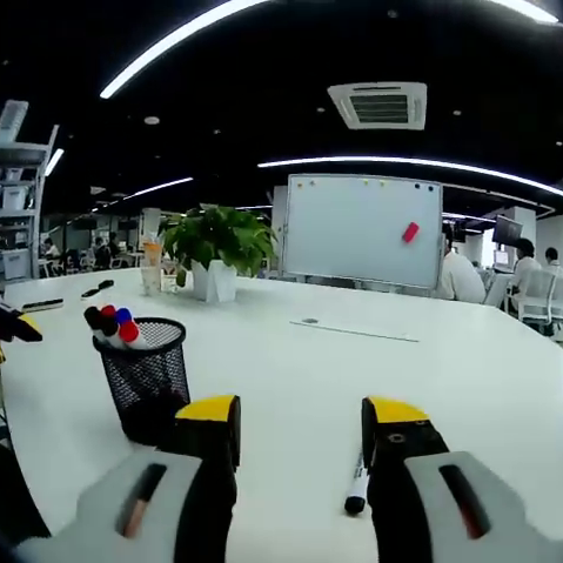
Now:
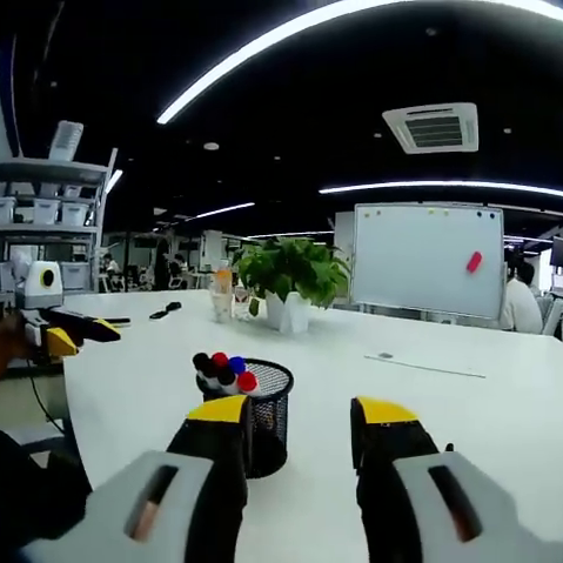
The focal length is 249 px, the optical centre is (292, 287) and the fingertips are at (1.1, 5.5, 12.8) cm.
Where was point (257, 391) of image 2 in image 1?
[141, 343]
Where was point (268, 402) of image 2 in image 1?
[155, 356]
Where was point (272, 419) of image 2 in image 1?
[163, 375]
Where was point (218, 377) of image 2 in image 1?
[102, 329]
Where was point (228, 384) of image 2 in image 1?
[111, 336]
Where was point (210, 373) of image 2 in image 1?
[96, 325]
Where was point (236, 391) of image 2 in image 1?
[122, 345]
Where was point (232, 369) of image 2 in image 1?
[116, 320]
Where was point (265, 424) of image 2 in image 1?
[156, 381]
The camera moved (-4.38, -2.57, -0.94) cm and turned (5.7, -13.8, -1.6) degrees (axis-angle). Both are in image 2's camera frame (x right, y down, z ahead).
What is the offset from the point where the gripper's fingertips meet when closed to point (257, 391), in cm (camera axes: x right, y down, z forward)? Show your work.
In image 1: (141, 343)
Lens distortion: too large to triangulate
Depth ≈ 17.5 cm
Right of the camera ≈ -2.6 cm
Down from the camera ≈ 7.9 cm
From the fingertips = (right, down, depth) − fingertips = (-2.6, 7.9, 17.5) − (1.1, 5.5, 12.8) = (-3.7, 2.4, 4.7) cm
Is that point where the fingertips would close? no
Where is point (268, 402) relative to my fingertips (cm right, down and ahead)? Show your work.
In image 1: (155, 356)
Lens distortion: too large to triangulate
Depth ≈ 17.7 cm
Right of the camera ≈ -1.8 cm
Down from the camera ≈ 8.9 cm
From the fingertips = (right, down, depth) − fingertips = (-1.8, 8.9, 17.7) − (1.1, 5.5, 12.8) = (-2.9, 3.4, 4.9) cm
Is that point where the fingertips would close? no
